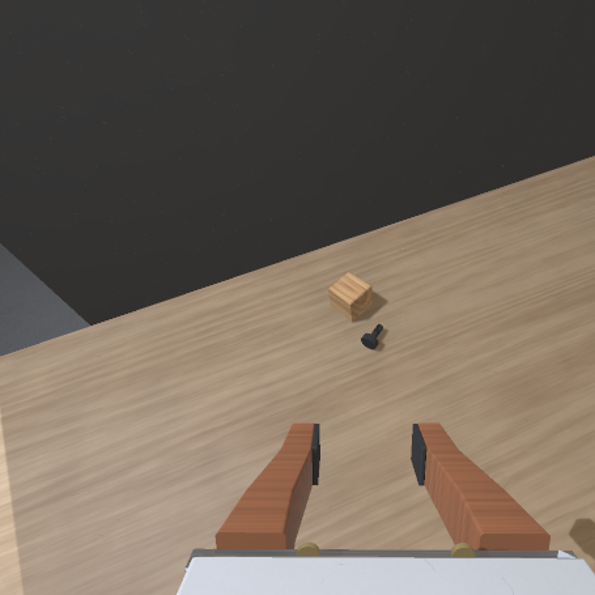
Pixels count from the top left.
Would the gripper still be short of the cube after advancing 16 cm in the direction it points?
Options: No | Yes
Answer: Yes
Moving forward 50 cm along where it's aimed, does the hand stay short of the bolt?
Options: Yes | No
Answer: No
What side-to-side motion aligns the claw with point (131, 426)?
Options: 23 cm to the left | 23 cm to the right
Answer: 23 cm to the left
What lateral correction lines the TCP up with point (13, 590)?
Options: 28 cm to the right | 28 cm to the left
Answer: 28 cm to the left
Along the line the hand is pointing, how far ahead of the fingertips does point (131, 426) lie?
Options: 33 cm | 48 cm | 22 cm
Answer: 22 cm
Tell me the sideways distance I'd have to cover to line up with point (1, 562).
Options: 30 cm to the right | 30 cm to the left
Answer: 30 cm to the left
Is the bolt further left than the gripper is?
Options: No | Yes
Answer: No
